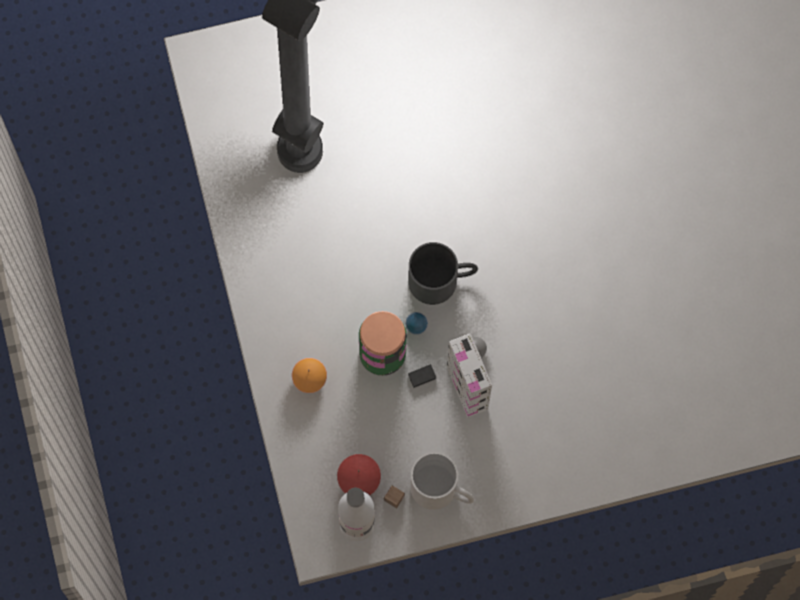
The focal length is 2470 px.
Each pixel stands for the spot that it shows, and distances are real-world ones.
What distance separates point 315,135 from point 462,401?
0.53 meters

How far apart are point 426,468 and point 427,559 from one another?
0.69 meters

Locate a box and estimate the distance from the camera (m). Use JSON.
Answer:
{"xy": [469, 375], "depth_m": 4.156}

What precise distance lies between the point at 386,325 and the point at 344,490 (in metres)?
0.29

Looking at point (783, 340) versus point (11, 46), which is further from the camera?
point (11, 46)

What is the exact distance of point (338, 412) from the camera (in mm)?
4314

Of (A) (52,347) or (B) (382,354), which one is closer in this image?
(B) (382,354)

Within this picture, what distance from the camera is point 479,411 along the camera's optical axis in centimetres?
430.2

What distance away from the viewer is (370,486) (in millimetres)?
4219

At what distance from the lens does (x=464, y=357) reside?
13.664 ft

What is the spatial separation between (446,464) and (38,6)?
1609 millimetres

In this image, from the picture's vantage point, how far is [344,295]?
14.352ft

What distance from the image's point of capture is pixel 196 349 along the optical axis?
505.3 cm

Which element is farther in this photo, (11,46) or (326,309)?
(11,46)

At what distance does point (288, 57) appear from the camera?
3973 millimetres

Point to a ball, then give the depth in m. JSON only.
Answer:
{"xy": [416, 323], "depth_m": 4.320}

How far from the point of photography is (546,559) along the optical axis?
4.93 metres

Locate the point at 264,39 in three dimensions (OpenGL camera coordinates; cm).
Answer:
(-24.8, 47.6, -451.1)

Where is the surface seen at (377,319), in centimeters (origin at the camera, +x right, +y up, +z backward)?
(-3.8, -3.3, -421.6)
